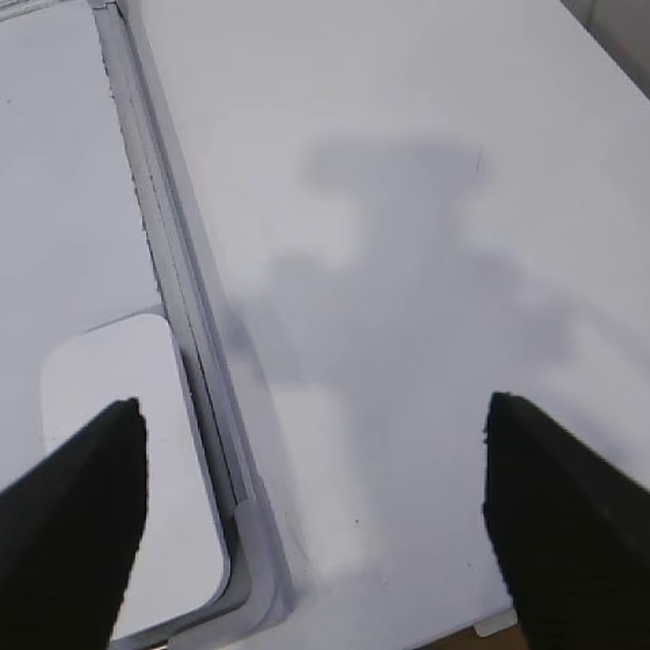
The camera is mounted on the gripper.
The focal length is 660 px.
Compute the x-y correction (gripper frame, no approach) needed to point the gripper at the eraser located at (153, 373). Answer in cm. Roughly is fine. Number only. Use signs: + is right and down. [-7, 9]
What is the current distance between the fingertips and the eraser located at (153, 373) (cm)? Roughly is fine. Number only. 21
